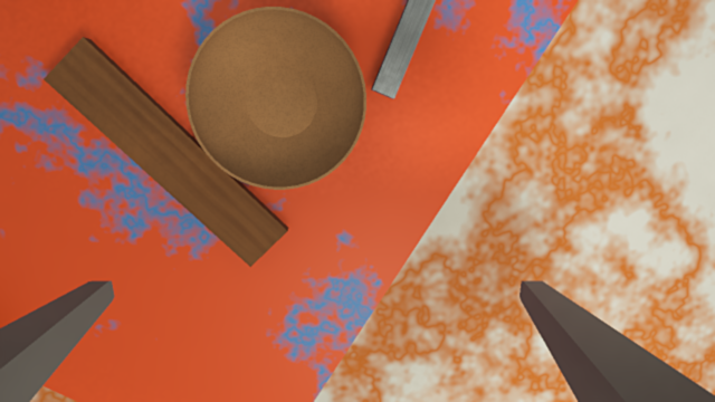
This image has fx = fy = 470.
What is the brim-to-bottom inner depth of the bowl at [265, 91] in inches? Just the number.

1.2

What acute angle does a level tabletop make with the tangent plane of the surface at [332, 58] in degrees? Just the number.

46

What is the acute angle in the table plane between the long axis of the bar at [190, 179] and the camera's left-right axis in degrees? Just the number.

46

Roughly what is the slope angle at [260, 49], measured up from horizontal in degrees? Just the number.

37

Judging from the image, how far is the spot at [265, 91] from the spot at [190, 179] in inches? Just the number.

2.9

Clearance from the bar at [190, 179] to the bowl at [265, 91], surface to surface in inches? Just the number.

0.6

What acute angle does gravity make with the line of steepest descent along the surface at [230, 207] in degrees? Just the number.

90

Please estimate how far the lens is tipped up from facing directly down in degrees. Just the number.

13

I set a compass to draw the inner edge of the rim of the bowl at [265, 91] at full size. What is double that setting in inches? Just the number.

3.9

